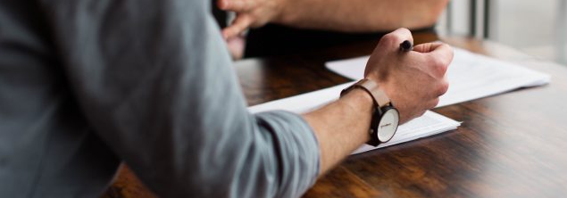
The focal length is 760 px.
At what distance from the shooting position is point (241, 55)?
2.06 m

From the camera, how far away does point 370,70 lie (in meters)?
1.06

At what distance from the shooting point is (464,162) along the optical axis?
1008 millimetres

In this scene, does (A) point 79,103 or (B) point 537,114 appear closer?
(A) point 79,103

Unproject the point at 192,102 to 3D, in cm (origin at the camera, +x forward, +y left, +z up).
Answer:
(72, 9, 0)

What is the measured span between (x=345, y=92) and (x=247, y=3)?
60 cm

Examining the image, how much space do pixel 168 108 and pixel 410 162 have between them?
1.38 ft

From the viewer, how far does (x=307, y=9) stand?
1709 mm

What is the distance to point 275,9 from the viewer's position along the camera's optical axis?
1.65m

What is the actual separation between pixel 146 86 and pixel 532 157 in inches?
21.8

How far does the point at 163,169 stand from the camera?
0.76 metres

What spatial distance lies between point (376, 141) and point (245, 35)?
48.6 inches

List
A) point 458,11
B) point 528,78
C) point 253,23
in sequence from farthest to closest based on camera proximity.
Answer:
point 458,11 > point 253,23 > point 528,78

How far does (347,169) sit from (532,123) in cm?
32

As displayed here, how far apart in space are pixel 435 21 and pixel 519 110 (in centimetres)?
64

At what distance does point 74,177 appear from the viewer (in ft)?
2.61

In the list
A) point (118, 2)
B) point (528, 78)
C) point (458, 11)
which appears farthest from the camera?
point (458, 11)

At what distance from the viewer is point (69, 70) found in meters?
0.70

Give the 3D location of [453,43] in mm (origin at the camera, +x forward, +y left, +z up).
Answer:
(1647, -370, 122)

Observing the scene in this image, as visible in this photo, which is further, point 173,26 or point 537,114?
point 537,114

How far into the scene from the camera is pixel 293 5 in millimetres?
1691

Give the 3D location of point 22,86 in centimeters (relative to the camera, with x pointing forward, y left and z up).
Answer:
(72, 24, 1)
